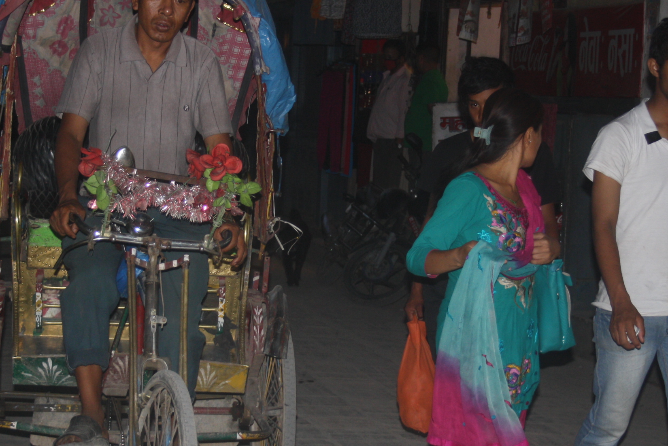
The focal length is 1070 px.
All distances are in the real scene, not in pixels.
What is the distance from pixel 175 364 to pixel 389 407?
3217 millimetres

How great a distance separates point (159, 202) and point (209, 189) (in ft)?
0.60

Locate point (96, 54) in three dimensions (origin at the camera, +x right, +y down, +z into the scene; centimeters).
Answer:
(-100, -71, 452)

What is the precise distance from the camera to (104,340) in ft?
14.0

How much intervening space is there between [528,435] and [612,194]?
2859mm

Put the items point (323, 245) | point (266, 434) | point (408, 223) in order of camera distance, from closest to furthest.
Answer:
point (266, 434), point (408, 223), point (323, 245)

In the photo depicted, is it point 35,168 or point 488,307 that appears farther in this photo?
point 35,168

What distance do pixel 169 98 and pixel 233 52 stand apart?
4.31ft

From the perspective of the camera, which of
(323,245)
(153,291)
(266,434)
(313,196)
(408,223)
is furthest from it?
(313,196)

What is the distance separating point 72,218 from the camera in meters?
3.86

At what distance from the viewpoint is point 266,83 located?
5.43m

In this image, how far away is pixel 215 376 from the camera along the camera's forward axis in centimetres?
480

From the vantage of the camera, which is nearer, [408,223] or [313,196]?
[408,223]

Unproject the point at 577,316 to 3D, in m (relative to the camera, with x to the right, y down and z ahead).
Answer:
(2.13, 0.82, 9.44)

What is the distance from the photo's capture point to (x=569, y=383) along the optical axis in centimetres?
829

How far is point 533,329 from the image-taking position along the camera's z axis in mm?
4123

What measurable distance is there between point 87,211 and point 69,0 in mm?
2067

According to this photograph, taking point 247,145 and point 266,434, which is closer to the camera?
point 266,434

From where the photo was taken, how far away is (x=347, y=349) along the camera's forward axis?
9.02 metres

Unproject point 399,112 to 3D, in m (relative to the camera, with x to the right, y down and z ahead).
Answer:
(0.81, -1.36, 13.38)

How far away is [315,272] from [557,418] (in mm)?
6421

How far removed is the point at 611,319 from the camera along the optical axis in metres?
4.28

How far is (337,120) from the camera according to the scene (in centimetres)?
1563
